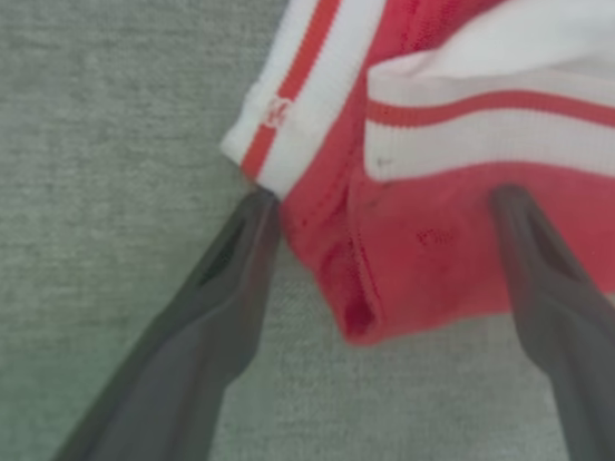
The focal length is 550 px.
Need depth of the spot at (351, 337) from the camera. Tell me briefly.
The spot at (351, 337) sits about 11.0 centimetres away.
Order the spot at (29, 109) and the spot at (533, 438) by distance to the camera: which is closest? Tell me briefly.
Closer: the spot at (29, 109)
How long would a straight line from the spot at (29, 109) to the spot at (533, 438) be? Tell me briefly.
My estimate is 12.0 centimetres.
